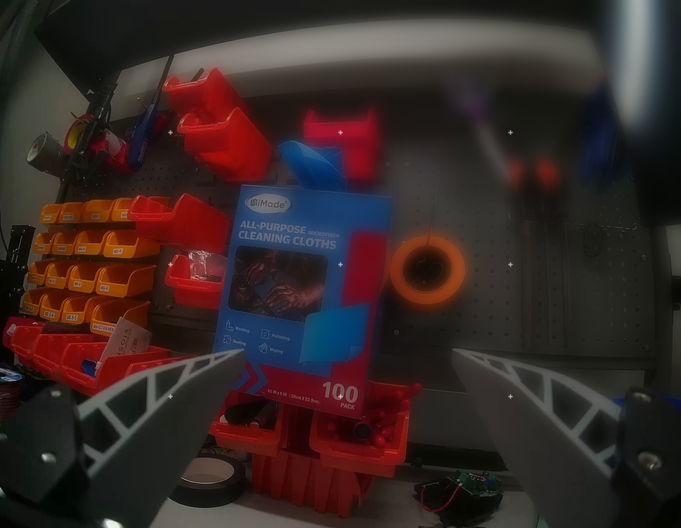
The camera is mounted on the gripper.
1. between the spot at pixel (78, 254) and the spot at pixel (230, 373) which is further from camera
the spot at pixel (78, 254)
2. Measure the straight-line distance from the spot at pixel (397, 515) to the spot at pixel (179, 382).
41.8 centimeters
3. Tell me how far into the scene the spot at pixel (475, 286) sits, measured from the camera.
48.9 centimeters
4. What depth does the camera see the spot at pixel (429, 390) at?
44.4 centimeters
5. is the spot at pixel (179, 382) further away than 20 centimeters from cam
nope
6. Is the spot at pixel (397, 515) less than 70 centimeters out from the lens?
yep
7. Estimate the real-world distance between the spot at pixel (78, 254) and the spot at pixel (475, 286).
79.3 centimeters
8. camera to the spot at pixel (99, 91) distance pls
83.0 centimeters
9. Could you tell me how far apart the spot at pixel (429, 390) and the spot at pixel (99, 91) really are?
122.2 centimeters
